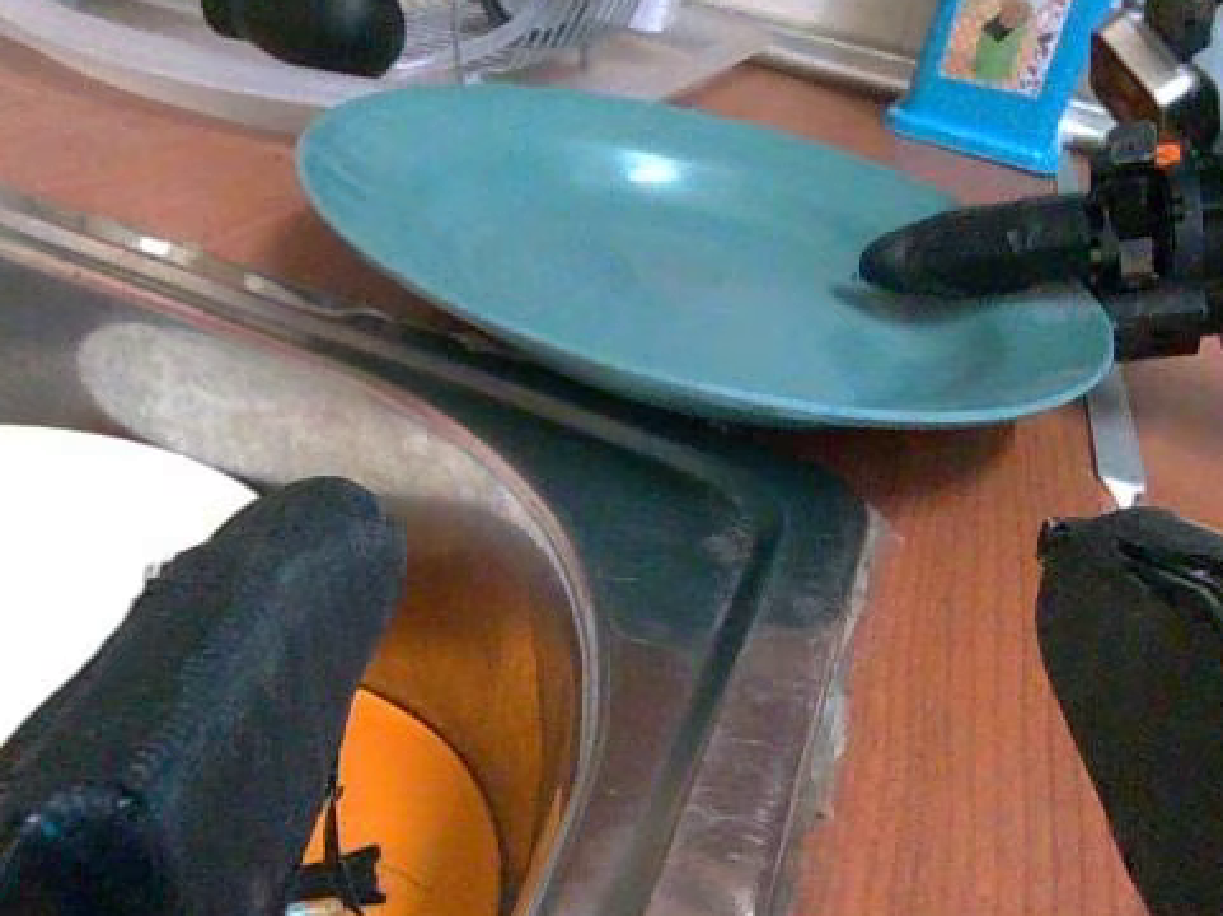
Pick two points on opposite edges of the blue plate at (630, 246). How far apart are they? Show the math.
Real size ≈ 22.7 cm
Edges: (297, 163), (1106, 365)
Size in pixels = √((1106 − 297)² + (365 − 163)²) = 834 px
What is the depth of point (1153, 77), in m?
0.322
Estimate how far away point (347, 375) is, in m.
0.265
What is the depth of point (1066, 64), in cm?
62.4
